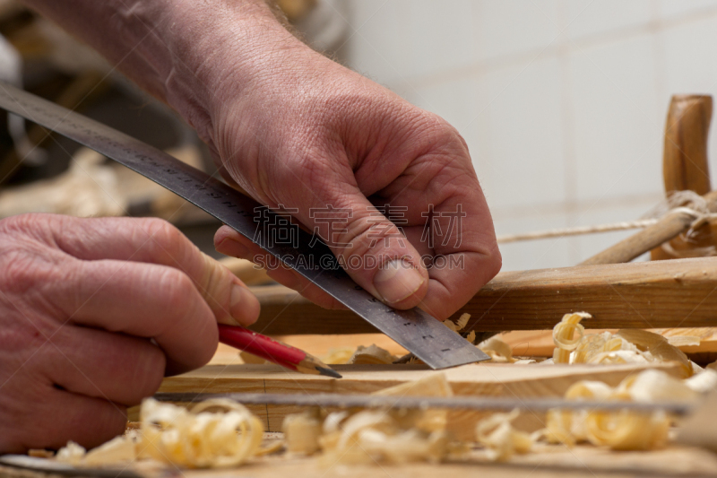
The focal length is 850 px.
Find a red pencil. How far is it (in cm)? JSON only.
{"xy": [273, 351], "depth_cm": 33.8}
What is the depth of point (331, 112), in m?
0.398
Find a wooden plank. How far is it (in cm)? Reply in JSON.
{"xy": [399, 374], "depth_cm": 32.0}
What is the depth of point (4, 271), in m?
0.295
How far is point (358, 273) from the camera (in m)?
0.389
